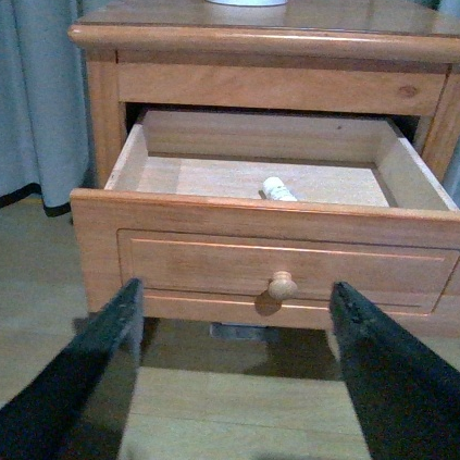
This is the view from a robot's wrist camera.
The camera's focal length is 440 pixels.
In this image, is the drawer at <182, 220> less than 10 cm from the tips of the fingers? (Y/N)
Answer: N
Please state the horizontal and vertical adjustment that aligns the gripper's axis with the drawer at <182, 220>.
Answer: left by 2.0 cm, down by 12.3 cm
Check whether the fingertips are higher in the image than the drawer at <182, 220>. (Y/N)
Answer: N
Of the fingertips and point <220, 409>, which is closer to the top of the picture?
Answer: the fingertips
